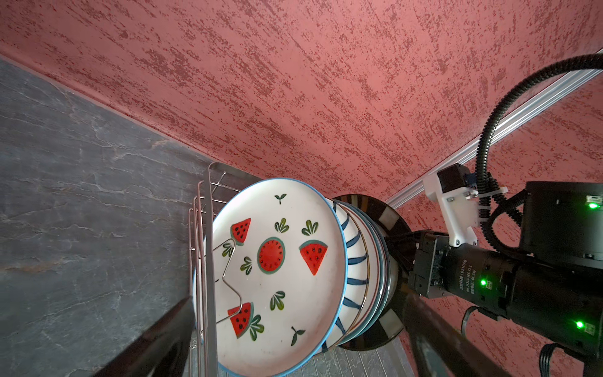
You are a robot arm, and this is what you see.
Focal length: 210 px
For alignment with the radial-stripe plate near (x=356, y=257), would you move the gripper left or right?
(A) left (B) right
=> B
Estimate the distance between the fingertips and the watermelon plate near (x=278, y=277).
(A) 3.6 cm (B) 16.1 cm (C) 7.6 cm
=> B
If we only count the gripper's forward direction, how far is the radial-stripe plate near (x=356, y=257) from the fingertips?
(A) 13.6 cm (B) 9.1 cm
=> A
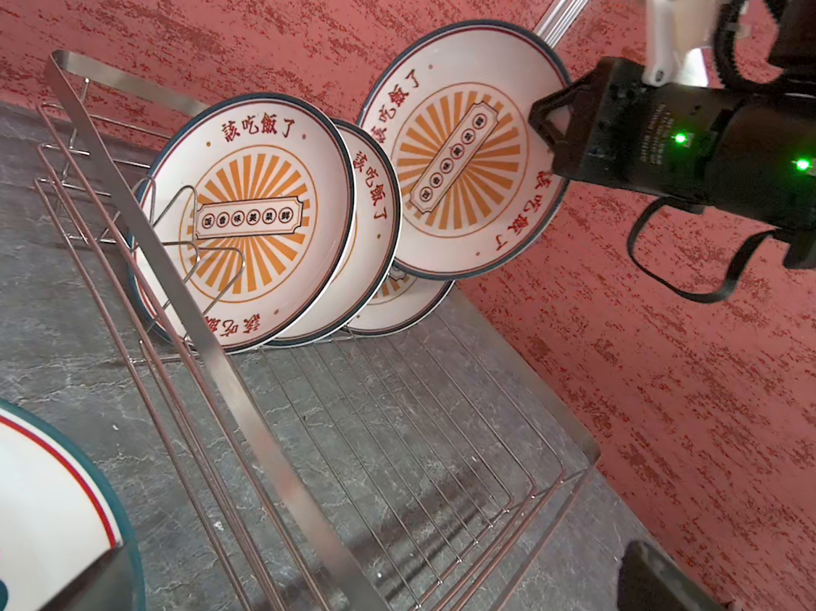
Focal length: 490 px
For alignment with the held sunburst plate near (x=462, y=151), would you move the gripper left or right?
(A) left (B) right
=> B
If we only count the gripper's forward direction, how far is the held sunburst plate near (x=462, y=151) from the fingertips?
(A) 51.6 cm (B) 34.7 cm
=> B
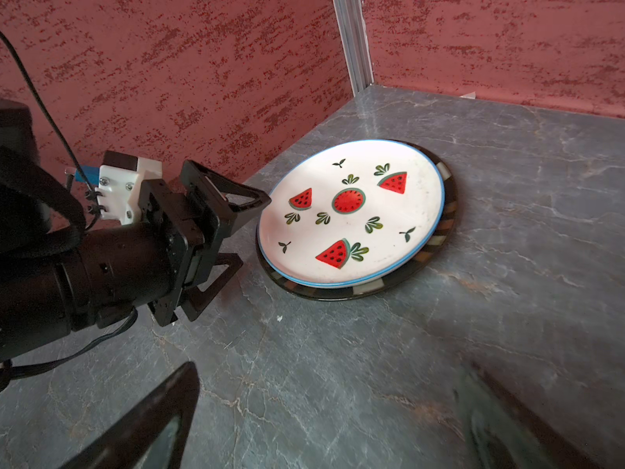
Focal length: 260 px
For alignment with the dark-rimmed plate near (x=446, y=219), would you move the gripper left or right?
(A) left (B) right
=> B
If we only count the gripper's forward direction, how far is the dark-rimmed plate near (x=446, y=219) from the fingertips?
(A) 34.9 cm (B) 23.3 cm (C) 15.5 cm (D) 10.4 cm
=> C
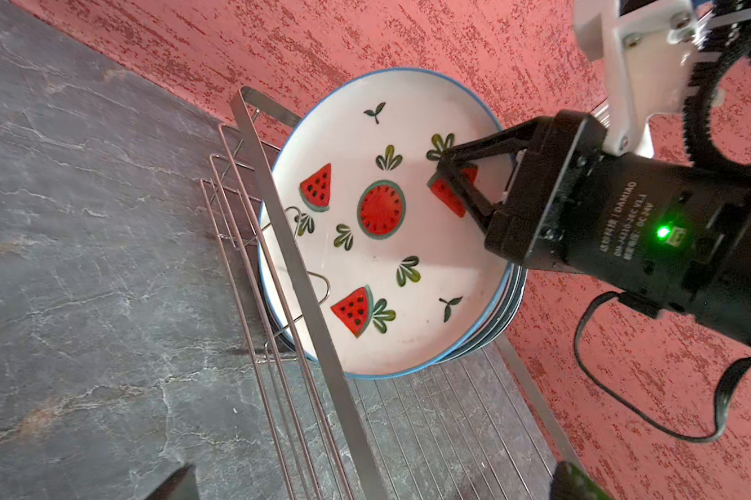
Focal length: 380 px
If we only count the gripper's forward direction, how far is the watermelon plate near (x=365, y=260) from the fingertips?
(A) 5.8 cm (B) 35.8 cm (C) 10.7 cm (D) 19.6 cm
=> D
